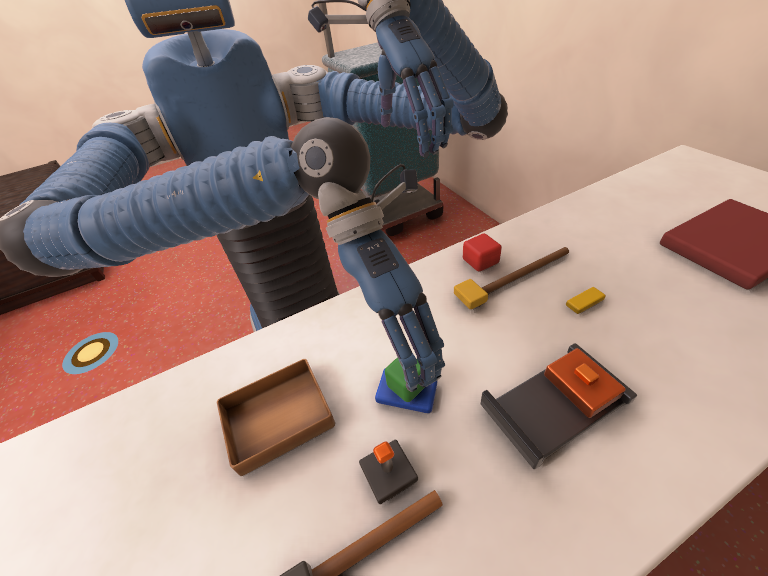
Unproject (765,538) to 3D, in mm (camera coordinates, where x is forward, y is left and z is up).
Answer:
(1091, -1122, -737)

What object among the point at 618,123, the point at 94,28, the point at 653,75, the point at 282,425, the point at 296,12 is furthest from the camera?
the point at 296,12

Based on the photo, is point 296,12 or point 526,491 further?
point 296,12

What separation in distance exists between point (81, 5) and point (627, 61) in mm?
3582

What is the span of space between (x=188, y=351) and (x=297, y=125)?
9.444ft

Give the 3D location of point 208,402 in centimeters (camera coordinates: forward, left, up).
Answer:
(61.7, 29.2, -19.1)

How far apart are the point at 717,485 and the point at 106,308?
2598 millimetres

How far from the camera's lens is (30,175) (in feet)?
7.319

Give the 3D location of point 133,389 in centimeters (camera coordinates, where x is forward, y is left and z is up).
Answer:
(65.1, 44.0, -17.8)

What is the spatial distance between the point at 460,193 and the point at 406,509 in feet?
7.753

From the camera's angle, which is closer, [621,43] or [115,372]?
[621,43]

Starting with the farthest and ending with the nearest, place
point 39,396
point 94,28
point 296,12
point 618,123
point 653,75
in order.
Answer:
point 296,12, point 94,28, point 39,396, point 618,123, point 653,75

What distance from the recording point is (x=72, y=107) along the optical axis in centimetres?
299.2

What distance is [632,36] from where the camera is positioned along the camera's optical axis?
1.270 metres

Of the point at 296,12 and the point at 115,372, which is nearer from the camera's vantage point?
the point at 115,372

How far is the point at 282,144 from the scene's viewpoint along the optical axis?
0.380m

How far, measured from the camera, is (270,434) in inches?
22.16

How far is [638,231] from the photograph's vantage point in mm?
817

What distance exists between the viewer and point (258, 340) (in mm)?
703

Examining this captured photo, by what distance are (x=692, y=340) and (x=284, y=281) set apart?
1061 mm

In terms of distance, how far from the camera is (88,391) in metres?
1.714

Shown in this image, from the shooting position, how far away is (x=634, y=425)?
0.521 meters

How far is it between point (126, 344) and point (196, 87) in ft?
5.008
